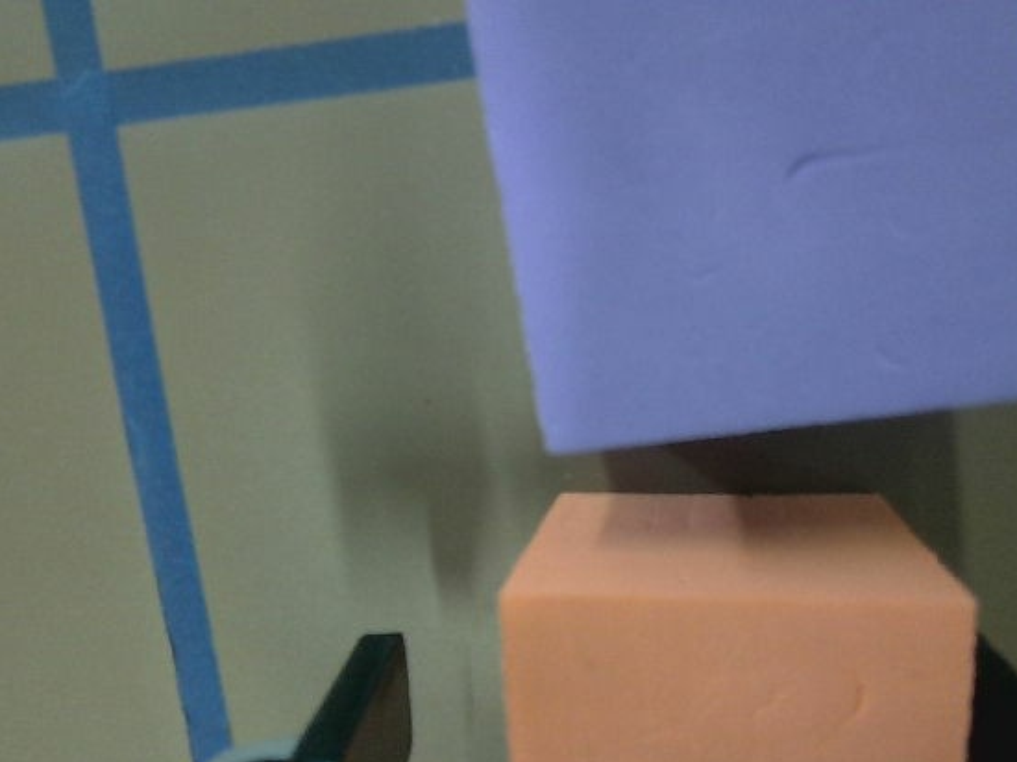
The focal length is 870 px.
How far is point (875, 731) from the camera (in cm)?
11.2
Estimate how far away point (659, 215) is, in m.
0.100
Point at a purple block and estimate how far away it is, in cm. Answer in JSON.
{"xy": [771, 211], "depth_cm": 9.9}
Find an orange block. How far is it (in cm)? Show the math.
Position in the image: (740, 674)
Opposite edges: (505, 690), (969, 690)
Span in the image = 969 − 505 = 464 px
True span ≈ 6.0 cm
Depth = focal length × true span / span in the image = 870 × 6.0 / 464 = 11.2 cm
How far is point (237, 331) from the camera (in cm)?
17.0
